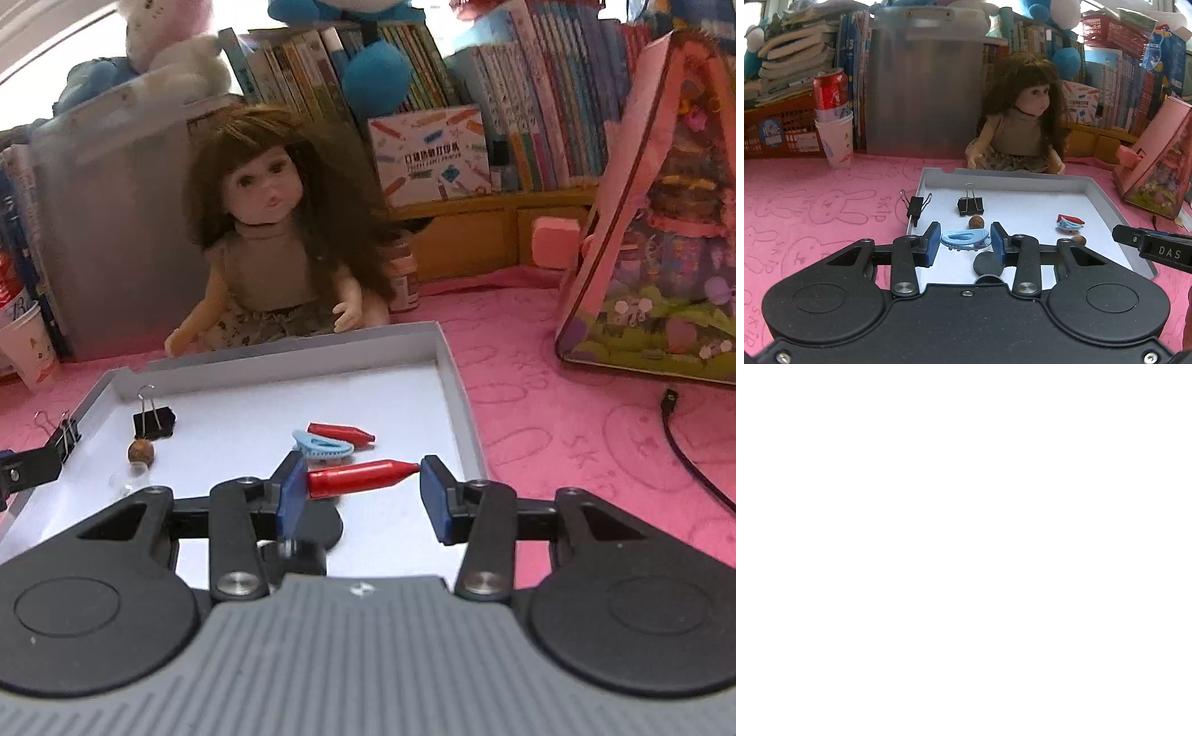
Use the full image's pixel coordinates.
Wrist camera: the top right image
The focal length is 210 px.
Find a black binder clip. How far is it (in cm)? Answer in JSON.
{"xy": [971, 206], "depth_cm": 28.3}
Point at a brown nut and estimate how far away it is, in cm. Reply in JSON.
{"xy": [975, 222], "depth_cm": 25.0}
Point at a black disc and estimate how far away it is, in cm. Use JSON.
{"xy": [988, 264], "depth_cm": 20.8}
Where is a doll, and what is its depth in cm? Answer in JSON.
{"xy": [1024, 132], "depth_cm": 35.8}
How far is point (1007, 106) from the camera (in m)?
0.341
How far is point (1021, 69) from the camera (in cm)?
28.7
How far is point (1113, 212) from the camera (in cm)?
27.3
